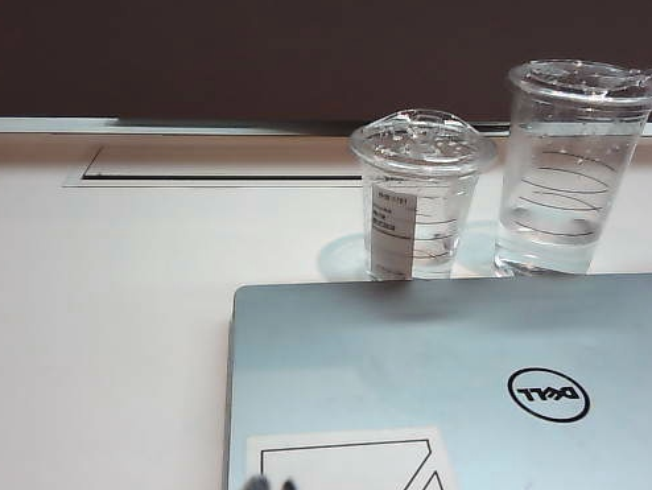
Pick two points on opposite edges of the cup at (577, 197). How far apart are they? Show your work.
Actual size: about 14.2 cm
Endpoints: (572, 273), (588, 62)
Size in pixels = sqrt((588 - 572)^2 + (273 - 62)^2) = 212 px
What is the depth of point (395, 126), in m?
0.39
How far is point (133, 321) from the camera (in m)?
0.38
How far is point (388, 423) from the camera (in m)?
0.29
